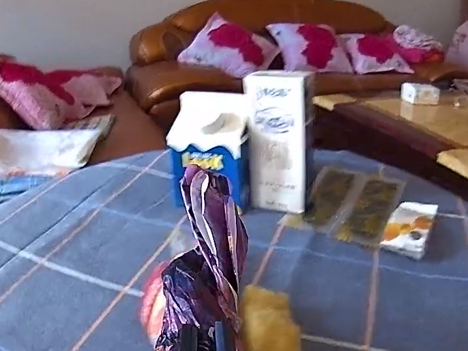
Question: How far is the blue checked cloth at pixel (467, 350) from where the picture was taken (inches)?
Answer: 8.4 in

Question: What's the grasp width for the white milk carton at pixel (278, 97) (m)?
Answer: 0.058 m

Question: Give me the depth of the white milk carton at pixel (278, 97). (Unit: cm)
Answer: 33.4 cm

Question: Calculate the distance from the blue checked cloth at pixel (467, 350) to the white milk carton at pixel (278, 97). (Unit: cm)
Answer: 25.3 cm

